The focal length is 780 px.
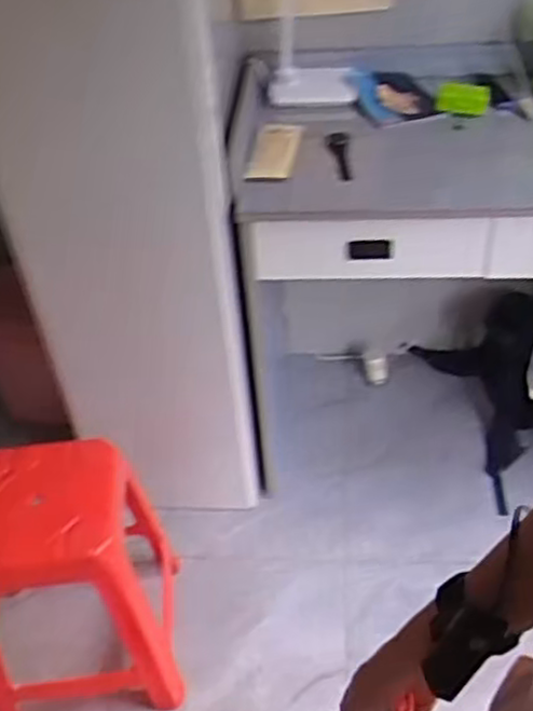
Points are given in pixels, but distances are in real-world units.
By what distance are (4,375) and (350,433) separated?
81.4cm

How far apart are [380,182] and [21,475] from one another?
2.467 ft

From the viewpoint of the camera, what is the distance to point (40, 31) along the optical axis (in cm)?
142.2

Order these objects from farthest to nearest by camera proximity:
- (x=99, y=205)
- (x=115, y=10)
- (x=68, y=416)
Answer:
(x=68, y=416)
(x=99, y=205)
(x=115, y=10)

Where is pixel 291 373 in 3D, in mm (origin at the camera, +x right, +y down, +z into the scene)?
(64, 48, 1962)

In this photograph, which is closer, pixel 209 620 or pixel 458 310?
pixel 209 620

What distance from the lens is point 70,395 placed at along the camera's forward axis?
1.838 metres

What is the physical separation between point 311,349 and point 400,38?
761 mm

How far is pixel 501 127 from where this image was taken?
1391 millimetres

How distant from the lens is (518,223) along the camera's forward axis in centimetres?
121.2

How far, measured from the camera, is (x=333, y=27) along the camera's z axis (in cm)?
149.2

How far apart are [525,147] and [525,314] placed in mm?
523

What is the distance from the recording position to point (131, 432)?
1.842 m

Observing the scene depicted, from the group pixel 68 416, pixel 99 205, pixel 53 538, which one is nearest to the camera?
pixel 53 538

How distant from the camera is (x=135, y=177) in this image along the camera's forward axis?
1.696 metres

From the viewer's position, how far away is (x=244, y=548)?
1.612m

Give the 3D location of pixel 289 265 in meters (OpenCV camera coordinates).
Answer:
(0.039, -0.147, 1.320)

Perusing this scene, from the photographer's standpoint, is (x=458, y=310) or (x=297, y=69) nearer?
(x=297, y=69)

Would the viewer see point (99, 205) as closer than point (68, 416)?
Yes

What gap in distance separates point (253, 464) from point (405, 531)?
378mm

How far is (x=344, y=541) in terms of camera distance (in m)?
1.629

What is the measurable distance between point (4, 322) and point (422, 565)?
1034 millimetres

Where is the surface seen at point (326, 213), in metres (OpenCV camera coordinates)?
(0.094, -0.222, 1.250)
